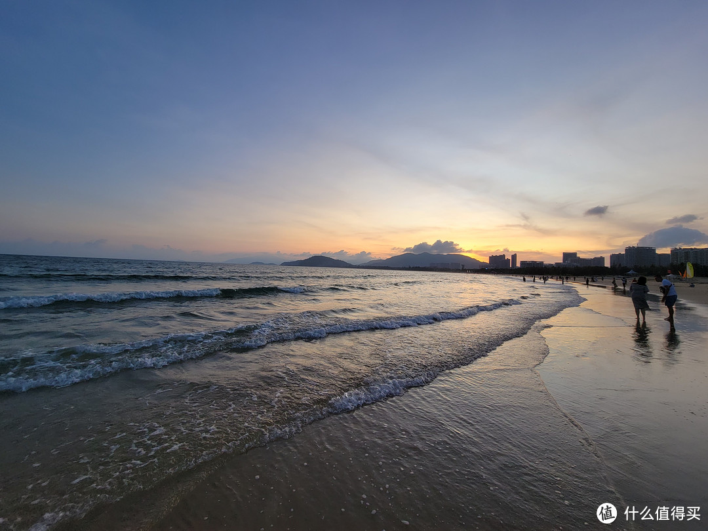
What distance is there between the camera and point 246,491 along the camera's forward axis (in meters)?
3.30

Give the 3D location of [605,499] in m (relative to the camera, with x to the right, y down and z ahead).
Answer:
(2.78, 2.59, 3.24)

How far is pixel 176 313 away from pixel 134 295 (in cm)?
771

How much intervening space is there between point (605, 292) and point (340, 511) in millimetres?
50109

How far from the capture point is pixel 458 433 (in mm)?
4613

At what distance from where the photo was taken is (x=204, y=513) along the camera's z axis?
9.84ft

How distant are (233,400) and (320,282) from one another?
3577 cm

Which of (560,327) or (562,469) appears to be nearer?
(562,469)

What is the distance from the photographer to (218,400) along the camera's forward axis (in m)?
5.57

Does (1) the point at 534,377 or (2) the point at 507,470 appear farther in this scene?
(1) the point at 534,377

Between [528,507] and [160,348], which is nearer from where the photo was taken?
[528,507]

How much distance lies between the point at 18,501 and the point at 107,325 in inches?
395

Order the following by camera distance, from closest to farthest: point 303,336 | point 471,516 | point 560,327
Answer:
1. point 471,516
2. point 303,336
3. point 560,327

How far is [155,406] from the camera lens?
5.29m

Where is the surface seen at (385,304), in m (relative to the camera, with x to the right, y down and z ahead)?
(2.16, 2.71, 20.36)

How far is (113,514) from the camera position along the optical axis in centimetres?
295

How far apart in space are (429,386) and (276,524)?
4509 millimetres

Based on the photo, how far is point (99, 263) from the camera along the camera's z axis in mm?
70500

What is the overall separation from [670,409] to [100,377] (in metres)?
11.4

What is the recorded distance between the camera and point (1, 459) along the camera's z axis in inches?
147

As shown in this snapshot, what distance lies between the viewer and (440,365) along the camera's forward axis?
802 centimetres

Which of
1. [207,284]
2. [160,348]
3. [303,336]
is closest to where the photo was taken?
[160,348]

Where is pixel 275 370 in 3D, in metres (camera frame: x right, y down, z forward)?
(-1.95, 2.62, 7.30)
